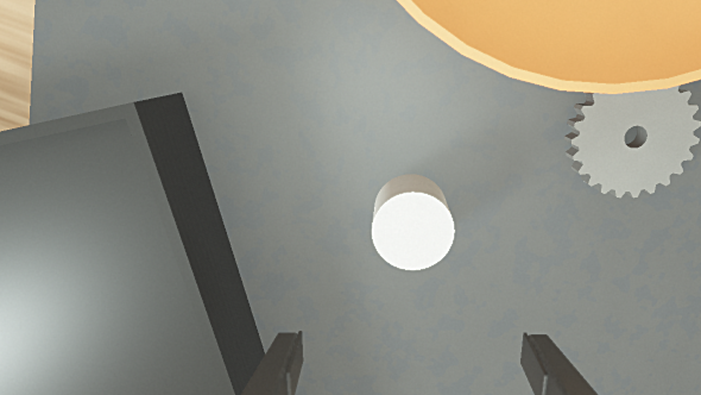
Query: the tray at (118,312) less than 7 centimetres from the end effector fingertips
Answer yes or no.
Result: no
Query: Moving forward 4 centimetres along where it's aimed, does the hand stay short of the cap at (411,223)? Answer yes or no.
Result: yes
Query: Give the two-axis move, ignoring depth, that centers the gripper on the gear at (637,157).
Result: I'd say 9.8 centimetres to the right and 4.4 centimetres up.
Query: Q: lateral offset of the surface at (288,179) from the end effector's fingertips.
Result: From here, 5.2 centimetres to the left.
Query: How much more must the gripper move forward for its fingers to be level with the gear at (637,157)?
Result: Approximately 7.5 centimetres.
